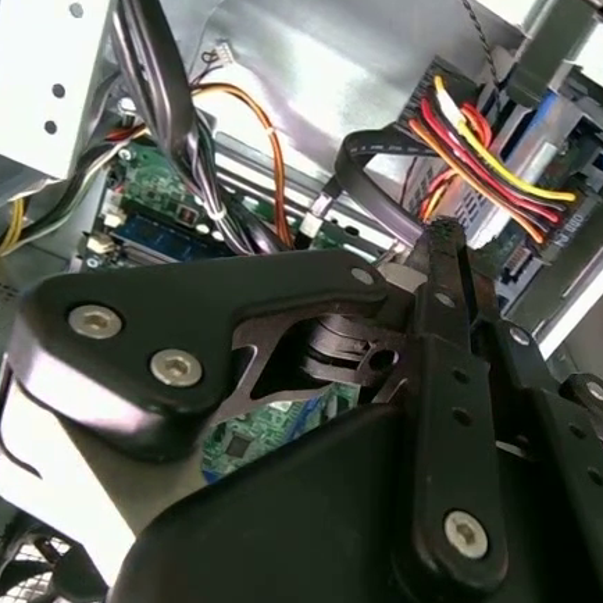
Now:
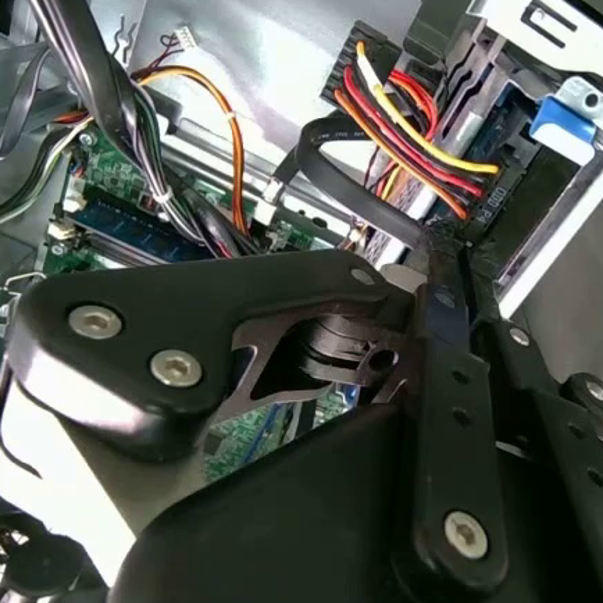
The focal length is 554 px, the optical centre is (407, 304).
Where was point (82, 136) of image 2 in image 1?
[122, 152]
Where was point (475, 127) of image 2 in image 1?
[549, 155]
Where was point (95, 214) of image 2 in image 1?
[135, 228]
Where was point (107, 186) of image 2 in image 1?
[144, 200]
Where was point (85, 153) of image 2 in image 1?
[123, 168]
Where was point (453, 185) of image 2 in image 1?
[531, 211]
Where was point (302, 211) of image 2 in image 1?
[335, 221]
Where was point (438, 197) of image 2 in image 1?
[513, 222]
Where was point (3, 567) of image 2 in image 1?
[48, 575]
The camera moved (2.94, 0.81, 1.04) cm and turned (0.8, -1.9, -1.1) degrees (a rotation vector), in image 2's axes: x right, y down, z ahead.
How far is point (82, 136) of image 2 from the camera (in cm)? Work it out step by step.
Match in image 1: (122, 152)
Lens distortion: small
With the camera's turn undone = (122, 152) rotated by (-0.8, 1.9, 1.1) degrees = (149, 158)
Disparity in x = 149 - 82 = 67 px
Pixels from centre = 149 - 407 = -258 px
Depth = (focal length * move right - pixels from centre * move ahead) / disparity = (554 * 2.94 - (-258) * 1.04) / 67 = (1628.76 - (-268.32)) / 67 = 1897.08 / 67 = 28.3 cm
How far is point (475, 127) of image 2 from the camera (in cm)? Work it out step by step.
Match in image 1: (549, 155)
Lens distortion: small
With the camera's turn undone = (549, 155) rotated by (-0.8, 1.9, 1.1) degrees = (571, 165)
Disparity in x = 571 - 475 = 96 px
Pixels from centre = 571 - 407 = 164 px
Depth = (focal length * move right - pixels from centre * move ahead) / disparity = (554 * 2.94 - 164 * 1.04) / 96 = (1628.76 - 170.56) / 96 = 1458.2 / 96 = 15.2 cm
